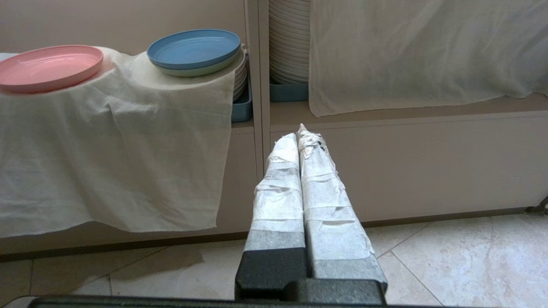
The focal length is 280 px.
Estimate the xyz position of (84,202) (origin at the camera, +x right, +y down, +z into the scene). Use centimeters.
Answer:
(-39.3, 9.5, 55.6)

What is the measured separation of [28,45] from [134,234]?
569 millimetres

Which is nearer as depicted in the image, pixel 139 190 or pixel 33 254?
pixel 139 190

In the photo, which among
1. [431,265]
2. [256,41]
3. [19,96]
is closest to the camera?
[256,41]

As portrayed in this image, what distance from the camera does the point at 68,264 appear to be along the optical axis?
0.742 meters

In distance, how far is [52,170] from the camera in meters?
0.509

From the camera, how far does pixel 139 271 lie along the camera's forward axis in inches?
28.68

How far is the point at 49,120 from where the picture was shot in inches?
19.12

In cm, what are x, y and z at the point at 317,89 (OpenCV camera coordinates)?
(8.5, -14.0, 57.4)

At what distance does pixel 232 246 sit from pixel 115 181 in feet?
1.218

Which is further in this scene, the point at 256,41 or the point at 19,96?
the point at 19,96

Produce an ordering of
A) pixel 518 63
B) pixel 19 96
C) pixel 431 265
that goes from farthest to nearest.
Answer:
pixel 431 265
pixel 518 63
pixel 19 96

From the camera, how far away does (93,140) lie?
0.511 m

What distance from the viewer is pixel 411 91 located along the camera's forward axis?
58.6 cm

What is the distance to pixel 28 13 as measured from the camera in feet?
2.189

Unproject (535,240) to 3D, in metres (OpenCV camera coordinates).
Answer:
(0.760, 0.246, 0.802)

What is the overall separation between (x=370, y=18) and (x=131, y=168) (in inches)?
21.34

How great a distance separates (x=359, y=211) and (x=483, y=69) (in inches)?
17.09

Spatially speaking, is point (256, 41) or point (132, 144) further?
point (132, 144)

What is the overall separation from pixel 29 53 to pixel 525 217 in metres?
1.404

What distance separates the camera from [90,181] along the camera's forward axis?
21.15 inches

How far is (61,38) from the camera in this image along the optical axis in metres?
0.708

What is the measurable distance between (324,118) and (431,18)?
0.273 meters
